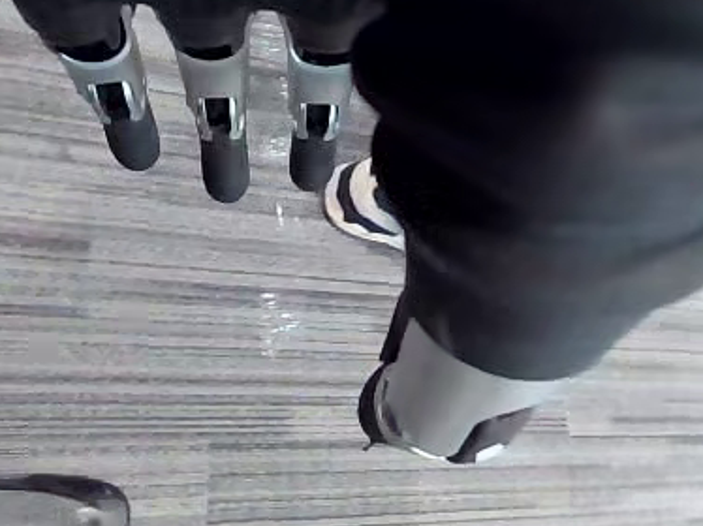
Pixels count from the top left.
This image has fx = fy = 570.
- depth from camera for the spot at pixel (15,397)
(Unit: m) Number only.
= 0.493
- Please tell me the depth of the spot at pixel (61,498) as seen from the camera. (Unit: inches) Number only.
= 19.4
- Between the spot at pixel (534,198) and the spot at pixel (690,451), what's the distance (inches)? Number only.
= 36.9
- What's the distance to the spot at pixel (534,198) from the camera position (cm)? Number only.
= 6.5
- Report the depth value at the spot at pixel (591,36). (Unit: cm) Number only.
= 5.3
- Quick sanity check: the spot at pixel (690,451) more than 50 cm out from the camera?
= yes
